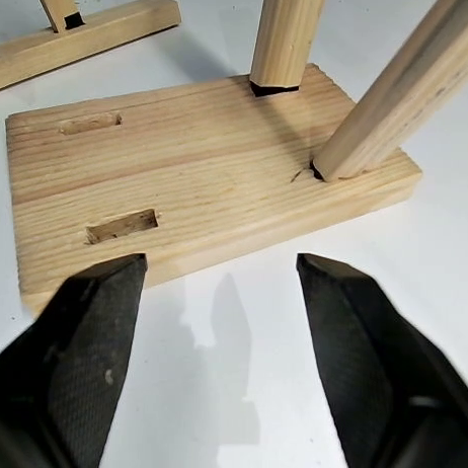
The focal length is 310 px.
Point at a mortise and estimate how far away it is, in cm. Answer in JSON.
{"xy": [142, 220], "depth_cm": 17.1}
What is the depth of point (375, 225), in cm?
19.8
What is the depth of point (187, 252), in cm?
15.8
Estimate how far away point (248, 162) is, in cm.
18.7
